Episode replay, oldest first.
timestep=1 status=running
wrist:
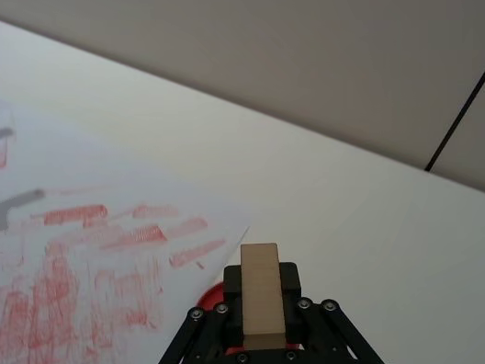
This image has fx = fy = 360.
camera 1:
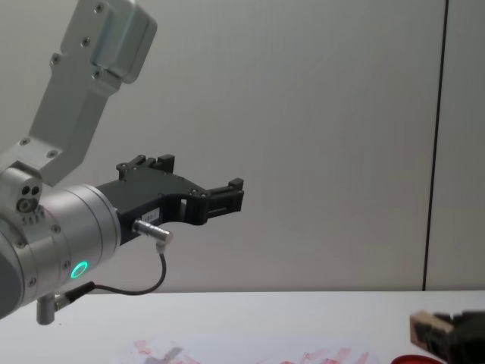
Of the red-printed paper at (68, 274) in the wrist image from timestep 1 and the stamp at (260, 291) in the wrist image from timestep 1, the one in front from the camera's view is the stamp.
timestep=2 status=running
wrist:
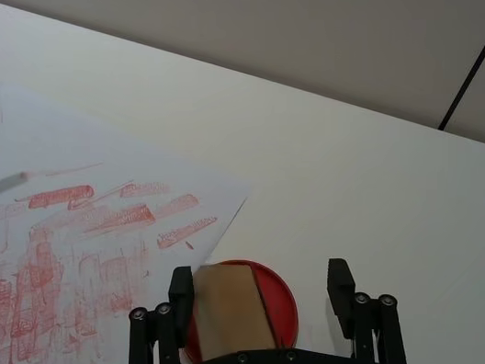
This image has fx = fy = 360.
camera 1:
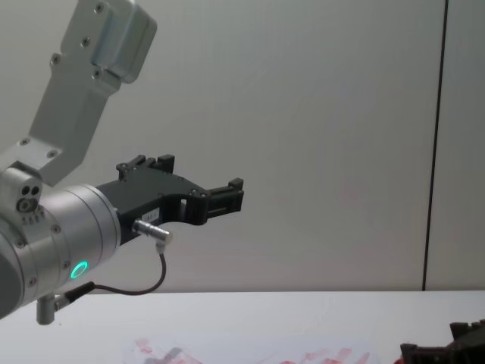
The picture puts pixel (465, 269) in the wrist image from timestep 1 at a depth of 27 cm.
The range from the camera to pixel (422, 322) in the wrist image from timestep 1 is 24 cm.
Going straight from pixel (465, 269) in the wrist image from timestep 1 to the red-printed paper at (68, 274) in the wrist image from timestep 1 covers 28 cm.
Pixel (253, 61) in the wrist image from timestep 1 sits 36 cm from the camera.
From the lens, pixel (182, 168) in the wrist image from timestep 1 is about 31 cm away.
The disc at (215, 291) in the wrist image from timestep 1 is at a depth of 23 cm.
